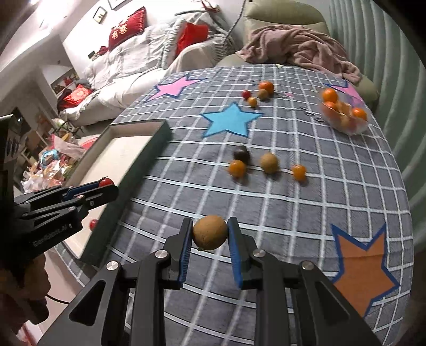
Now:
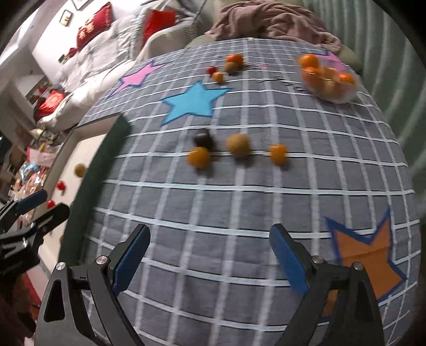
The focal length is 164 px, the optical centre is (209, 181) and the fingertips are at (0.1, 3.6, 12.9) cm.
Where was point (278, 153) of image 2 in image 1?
[299, 172]
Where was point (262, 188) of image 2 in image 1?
[285, 198]
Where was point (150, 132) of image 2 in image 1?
[192, 142]
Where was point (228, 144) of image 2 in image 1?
[262, 162]
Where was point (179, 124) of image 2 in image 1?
[219, 138]
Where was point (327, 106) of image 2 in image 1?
[341, 137]
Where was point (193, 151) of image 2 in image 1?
[233, 163]
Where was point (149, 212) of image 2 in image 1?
[189, 207]
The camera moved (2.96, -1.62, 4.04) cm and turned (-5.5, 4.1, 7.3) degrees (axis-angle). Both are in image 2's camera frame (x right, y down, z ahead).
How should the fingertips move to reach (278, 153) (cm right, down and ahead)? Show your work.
In image 1: (299, 172)
Lens distortion: too large to triangulate
Depth: about 15.2 cm
Right of the camera: about 6.9 cm
Down from the camera: about -2.9 cm
Offset = (right, down, depth) - fingertips = (6.9, -2.9, 15.2) - (0.1, 3.6, 12.9) = (6.8, -6.5, 2.3) cm
Between the fingers? no
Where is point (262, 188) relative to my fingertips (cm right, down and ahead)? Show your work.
In image 1: (285, 198)
Lens distortion: small
Corrected for the turn = (285, 198) rotated by (5.5, -4.1, -7.3) degrees = (272, 173)
Shift in y = 173 - 188 = -15 px
Pixels from centre = 173 - 181 = -8 px
Depth = (focal length * move down - pixels from centre * move ahead) / shift = (164 * (-1.62) - (-8) * 4.04) / (-15) = (-265.68 - (-32.32)) / (-15) = -233.36 / (-15) = 15.6 cm
Right of the camera: about 5.3 cm
Down from the camera: about 0.7 cm
Offset = (right, down, depth) - fingertips = (5.3, 0.7, 15.6) - (0.1, 3.6, 12.9) = (5.2, -2.9, 2.7) cm
Between the fingers? no
